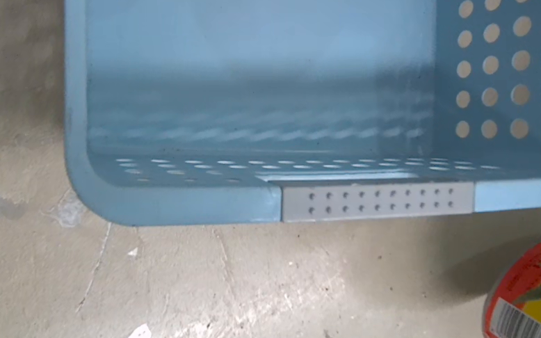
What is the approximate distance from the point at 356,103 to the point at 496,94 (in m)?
0.07

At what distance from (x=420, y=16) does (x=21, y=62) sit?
0.684 ft

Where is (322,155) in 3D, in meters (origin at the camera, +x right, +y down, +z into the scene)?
(0.026, -0.007, 0.245)

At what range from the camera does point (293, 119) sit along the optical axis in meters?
0.24

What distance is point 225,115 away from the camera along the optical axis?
0.22 meters

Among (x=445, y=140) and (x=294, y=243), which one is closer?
(x=294, y=243)

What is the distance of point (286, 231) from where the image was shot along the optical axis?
0.798 feet

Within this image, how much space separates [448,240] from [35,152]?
0.23 metres

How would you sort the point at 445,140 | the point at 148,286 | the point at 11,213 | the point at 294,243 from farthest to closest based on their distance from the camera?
1. the point at 445,140
2. the point at 294,243
3. the point at 148,286
4. the point at 11,213

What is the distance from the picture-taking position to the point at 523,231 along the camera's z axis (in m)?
0.31

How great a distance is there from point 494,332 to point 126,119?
0.753 feet

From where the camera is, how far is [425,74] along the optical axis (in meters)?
0.27

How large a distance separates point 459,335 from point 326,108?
0.16m

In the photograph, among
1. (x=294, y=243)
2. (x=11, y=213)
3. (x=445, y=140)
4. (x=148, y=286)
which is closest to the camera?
(x=11, y=213)

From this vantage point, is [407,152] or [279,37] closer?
[279,37]

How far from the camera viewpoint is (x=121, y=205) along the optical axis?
0.13 m

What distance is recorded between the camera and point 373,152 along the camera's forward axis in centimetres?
26.0

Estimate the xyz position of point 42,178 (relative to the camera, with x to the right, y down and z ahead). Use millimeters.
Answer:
(-98, 4, 194)

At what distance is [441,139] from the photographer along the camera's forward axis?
0.27 metres

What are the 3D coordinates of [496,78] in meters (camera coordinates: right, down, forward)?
(0.113, -0.043, 0.244)

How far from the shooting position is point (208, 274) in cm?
22.8

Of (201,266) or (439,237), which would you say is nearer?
(201,266)

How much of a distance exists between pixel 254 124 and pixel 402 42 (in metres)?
0.10
